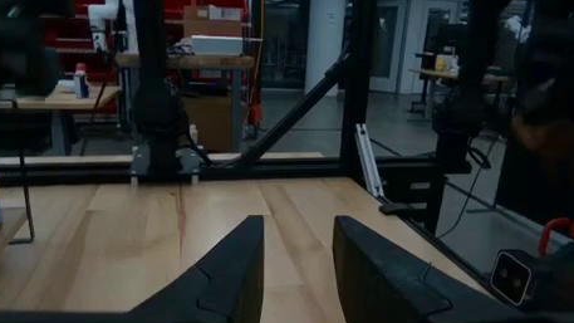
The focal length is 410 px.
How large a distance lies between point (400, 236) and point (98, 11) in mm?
2430

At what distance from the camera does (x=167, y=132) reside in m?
0.728

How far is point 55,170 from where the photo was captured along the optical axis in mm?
735

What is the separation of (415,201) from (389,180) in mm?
72

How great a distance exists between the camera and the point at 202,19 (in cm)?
299.3

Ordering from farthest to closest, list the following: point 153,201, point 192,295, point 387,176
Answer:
point 387,176 > point 153,201 > point 192,295

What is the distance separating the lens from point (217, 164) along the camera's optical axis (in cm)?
80.9

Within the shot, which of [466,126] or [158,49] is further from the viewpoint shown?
[466,126]

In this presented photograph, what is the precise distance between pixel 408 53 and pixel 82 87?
153.94 inches

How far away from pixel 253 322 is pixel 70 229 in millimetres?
549

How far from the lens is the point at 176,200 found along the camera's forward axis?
26.25 inches

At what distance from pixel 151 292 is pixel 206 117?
2609 mm

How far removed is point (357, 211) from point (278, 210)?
0.129 metres

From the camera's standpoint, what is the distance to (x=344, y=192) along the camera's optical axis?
74.4cm

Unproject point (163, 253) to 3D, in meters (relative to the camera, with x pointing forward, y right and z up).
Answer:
(0.500, -0.154, -0.115)

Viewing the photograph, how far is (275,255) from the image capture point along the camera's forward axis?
20.09 inches

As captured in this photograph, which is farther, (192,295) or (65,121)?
(65,121)

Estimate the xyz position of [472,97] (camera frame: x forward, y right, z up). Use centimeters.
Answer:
(80.4, 36.0, 12.4)

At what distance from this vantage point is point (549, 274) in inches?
16.50

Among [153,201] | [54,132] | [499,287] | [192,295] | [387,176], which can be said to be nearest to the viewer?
[192,295]

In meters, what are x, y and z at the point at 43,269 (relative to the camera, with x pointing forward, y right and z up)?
(0.444, -0.276, -0.122)

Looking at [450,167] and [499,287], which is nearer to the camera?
[499,287]

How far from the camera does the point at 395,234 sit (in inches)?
23.35
